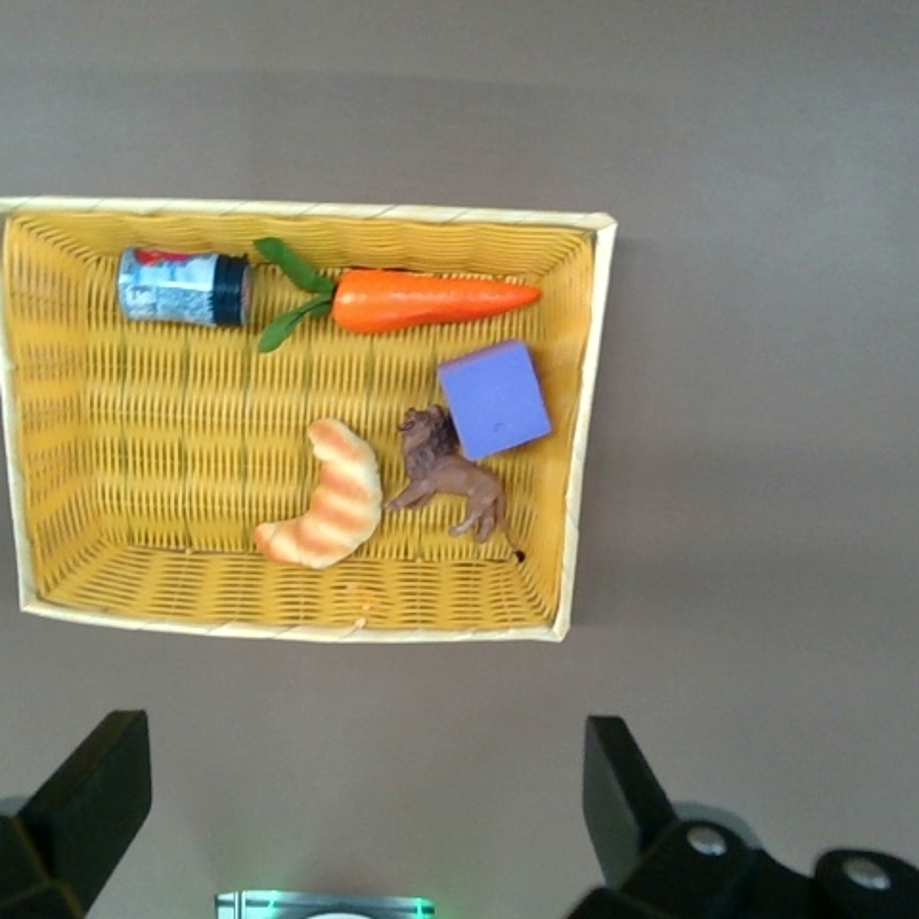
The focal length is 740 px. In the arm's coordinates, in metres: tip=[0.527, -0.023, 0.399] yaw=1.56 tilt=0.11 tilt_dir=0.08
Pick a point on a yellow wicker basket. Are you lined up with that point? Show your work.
Yellow wicker basket: pixel (157, 441)
Spot straight below the gripper: (397, 430)
Error right in the picture ~ -0.177 m
Error up in the picture ~ -0.010 m
Picture right, in the arm's axes = (cos(yaw), sin(yaw)) = (cos(1.56), sin(1.56)) = (0.011, 1.000)
Picture up, in the arm's axes = (-sin(yaw), cos(yaw)) = (-1.000, 0.011)
Move = error right * picture right + error up * picture up = -0.177 * (0.011, 1.000) + (-0.010) * (-1.000, 0.011) = (0.008, -0.177) m
Target = tip + move = (0.527, -0.023) + (0.008, -0.177) = (0.535, -0.200) m
Length of the move = sqrt(0.008**2 + (-0.177)**2) = 0.177 m
Lined up (within 0.02 m)? 0.177 >= 0.02, so no
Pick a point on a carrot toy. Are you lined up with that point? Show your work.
Carrot toy: pixel (370, 297)
Spot straight below the gripper: (397, 430)
Error right in the picture ~ -0.016 m
Error up in the picture ~ 0.091 m
Picture right, in the arm's axes = (cos(yaw), sin(yaw)) = (cos(1.56), sin(1.56)) = (0.011, 1.000)
Picture up, in the arm's axes = (-sin(yaw), cos(yaw)) = (-1.000, 0.011)
Move = error right * picture right + error up * picture up = -0.016 * (0.011, 1.000) + 0.091 * (-1.000, 0.011) = (-0.091, -0.015) m
Target = tip + move = (0.527, -0.023) + (-0.091, -0.015) = (0.436, -0.038) m
Length of the move = sqrt((-0.091)**2 + (-0.015)**2) = 0.092 m
Lined up (within 0.02 m)? 0.092 >= 0.02, so no
